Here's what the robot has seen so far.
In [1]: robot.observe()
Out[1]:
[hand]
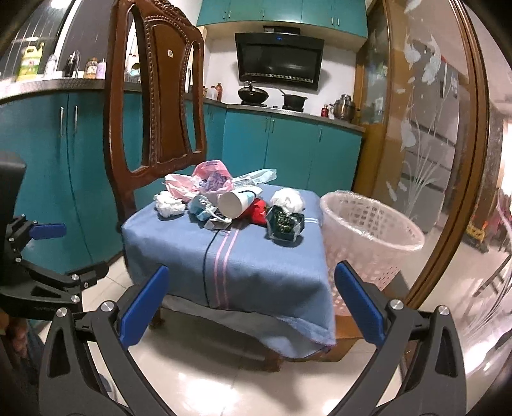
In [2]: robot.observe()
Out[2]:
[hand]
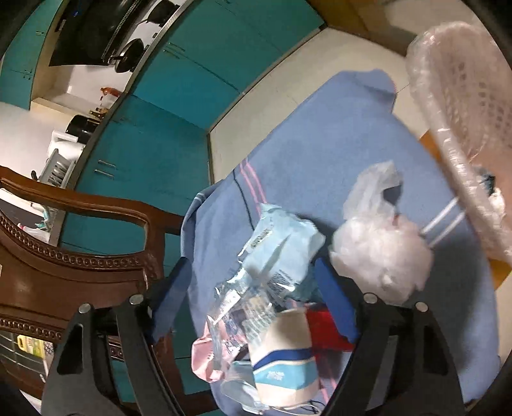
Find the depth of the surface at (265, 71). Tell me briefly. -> It's roughly 113.3 cm from the lens.
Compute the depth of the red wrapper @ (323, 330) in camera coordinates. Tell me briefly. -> It's roughly 12.1 cm from the lens.
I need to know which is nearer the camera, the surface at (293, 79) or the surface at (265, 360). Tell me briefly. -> Closer: the surface at (265, 360)
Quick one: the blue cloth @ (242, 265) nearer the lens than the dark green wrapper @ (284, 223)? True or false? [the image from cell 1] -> true
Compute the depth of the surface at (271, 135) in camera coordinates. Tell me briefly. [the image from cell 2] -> Somewhere near 28.4 cm.
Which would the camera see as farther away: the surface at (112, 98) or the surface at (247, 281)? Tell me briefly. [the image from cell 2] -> The surface at (112, 98) sits farther back.
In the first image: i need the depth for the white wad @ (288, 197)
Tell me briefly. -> It's 43.2 cm away.
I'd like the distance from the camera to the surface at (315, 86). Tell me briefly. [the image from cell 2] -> Close to 82.9 cm.
